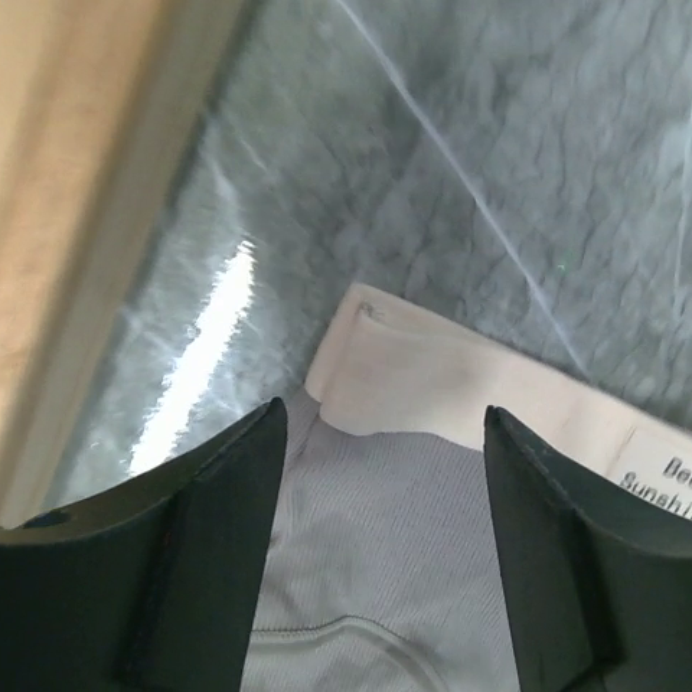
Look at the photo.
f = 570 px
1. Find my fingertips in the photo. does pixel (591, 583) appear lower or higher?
Lower.
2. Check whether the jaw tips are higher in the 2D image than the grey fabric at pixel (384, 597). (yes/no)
Yes.
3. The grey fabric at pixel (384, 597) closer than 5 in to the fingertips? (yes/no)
Yes.
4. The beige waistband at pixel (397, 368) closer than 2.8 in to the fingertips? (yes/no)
Yes.
